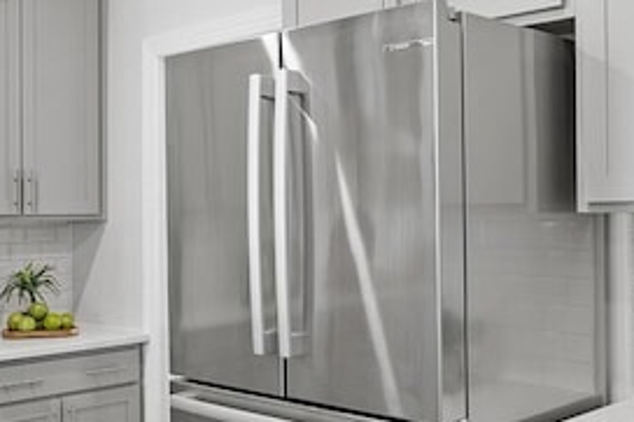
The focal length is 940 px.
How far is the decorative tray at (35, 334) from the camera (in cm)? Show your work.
Edges: (0, 334), (79, 332)
Real size ≈ 31.6 cm
Apparent size = sqrt((79 - 0)^2 + (334 - 332)^2) = 79 px
Distance from the camera = focal length * real size / apparent size = 940 * 31.6 / 79 = 376.0 cm
